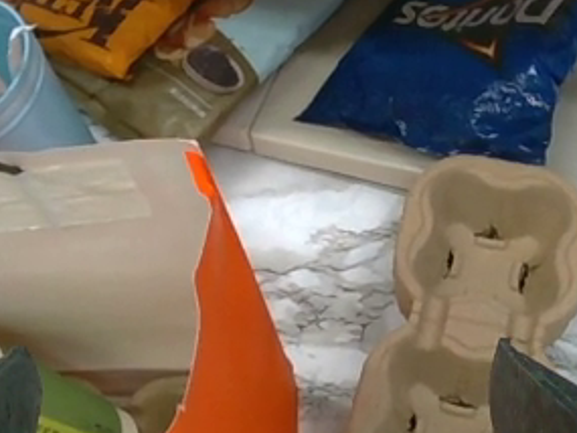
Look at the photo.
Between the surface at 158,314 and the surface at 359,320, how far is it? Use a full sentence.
distance from the surface at 359,320 to the surface at 158,314 is roughly 163 mm
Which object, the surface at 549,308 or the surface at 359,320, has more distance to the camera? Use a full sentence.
Comparing the surface at 359,320 and the surface at 549,308, the more distant object is the surface at 359,320.
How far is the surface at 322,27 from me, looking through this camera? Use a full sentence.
The distance from the camera to the surface at 322,27 is 607 mm.
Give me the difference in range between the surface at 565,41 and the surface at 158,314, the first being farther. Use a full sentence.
With the surface at 158,314 set to zero depth, the surface at 565,41 sits at 76 mm.
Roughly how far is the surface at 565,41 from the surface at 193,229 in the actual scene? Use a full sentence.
The real-world distance between the surface at 565,41 and the surface at 193,229 is approximately 277 mm.
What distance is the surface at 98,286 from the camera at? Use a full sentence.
From where the picture was taken, the surface at 98,286 is about 375 mm away.
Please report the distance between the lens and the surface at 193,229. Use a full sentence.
From the lens, the surface at 193,229 is about 330 mm away.
